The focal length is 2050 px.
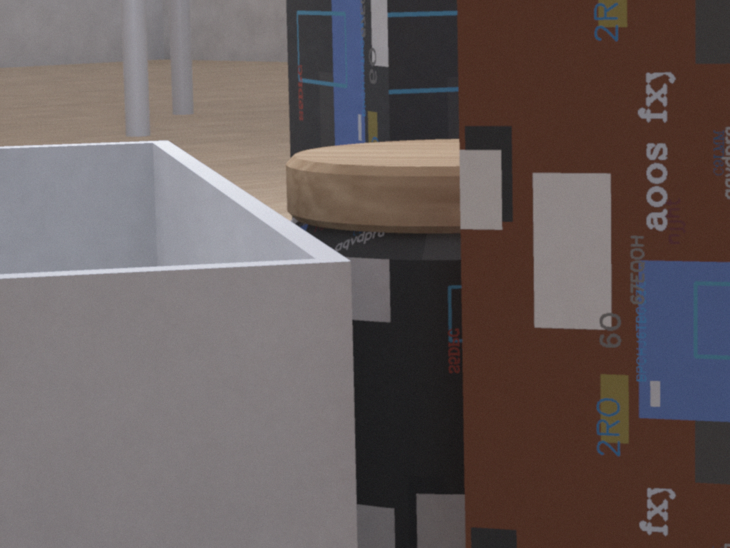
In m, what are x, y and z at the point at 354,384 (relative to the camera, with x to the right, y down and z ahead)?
(-0.002, 0.025, 0.458)

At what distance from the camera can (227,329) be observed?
35.9cm

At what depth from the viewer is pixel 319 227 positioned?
0.47m

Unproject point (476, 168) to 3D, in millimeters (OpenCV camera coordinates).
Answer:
(19, -18, 345)

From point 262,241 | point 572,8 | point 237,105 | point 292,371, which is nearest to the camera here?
point 572,8

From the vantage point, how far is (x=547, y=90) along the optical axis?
339mm

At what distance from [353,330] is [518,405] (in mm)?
112

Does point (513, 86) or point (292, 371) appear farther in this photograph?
point (292, 371)

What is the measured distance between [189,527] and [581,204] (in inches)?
3.56

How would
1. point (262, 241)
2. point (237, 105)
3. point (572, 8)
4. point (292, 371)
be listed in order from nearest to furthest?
point (572, 8), point (292, 371), point (262, 241), point (237, 105)

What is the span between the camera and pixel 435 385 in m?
0.45

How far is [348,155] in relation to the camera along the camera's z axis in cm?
48.4

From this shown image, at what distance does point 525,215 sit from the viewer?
1.126 ft

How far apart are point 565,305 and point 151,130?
2112mm

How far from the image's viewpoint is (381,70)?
57.3cm

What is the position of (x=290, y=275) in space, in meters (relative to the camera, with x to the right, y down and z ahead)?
(-0.013, 0.000, 0.360)

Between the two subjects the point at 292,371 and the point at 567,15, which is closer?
the point at 567,15

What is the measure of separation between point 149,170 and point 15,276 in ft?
0.98

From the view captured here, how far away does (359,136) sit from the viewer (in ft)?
1.95

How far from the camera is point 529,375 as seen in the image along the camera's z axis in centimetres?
34.7

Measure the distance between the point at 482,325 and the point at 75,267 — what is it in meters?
0.32

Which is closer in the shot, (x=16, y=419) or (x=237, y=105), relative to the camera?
(x=16, y=419)

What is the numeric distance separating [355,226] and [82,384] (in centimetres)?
11.6
